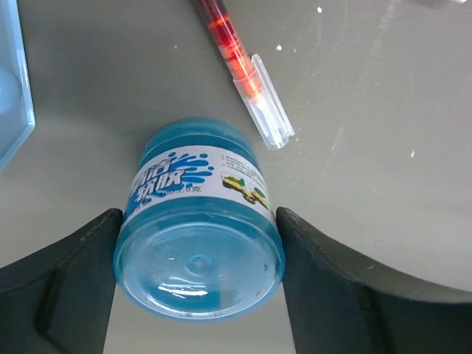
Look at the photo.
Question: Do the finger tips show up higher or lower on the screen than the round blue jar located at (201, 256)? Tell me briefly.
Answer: The finger tips are higher in the image.

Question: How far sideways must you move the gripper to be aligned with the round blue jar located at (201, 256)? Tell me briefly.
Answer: 0.1 centimetres right, roughly.

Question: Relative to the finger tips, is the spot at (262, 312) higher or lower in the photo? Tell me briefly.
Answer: The spot at (262, 312) is lower in the photo.

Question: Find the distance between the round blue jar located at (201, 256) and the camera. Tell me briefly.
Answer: Maybe 12.0 centimetres.

